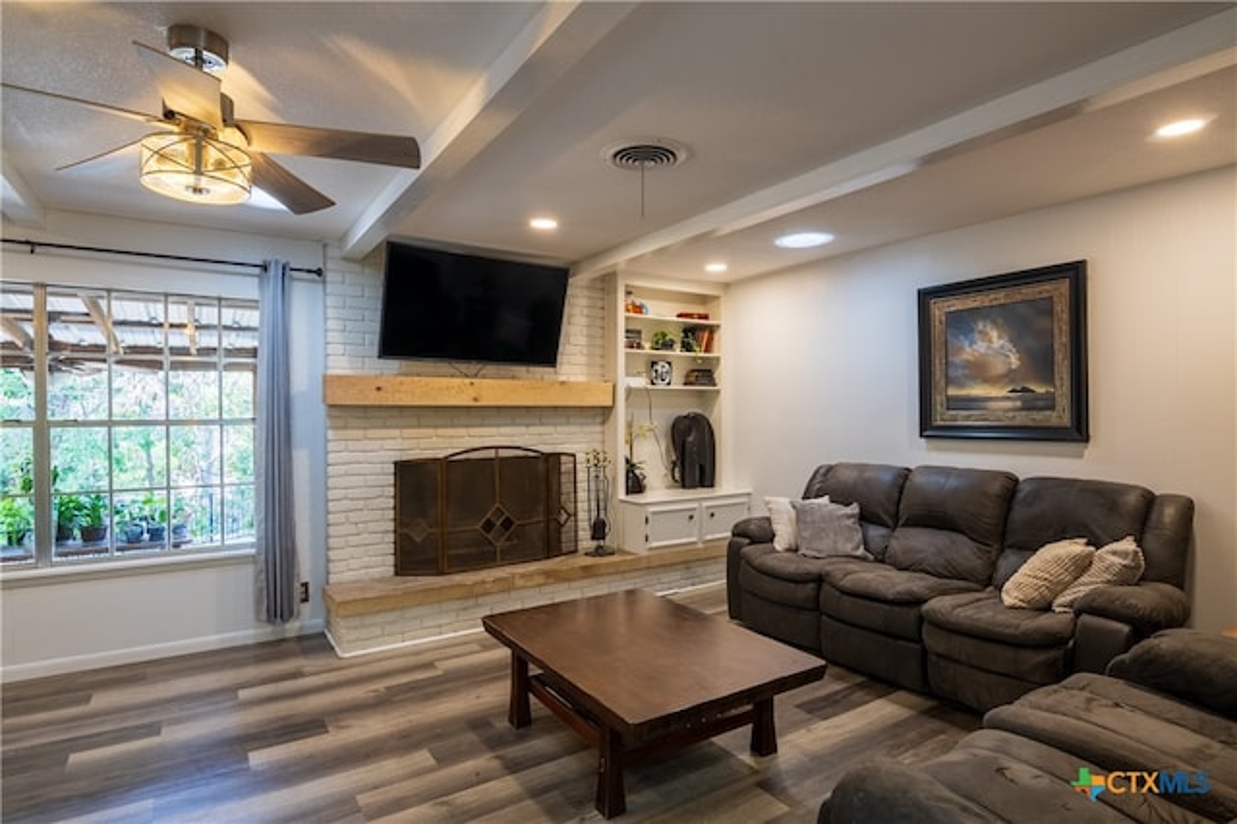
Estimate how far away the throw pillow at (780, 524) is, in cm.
400.8
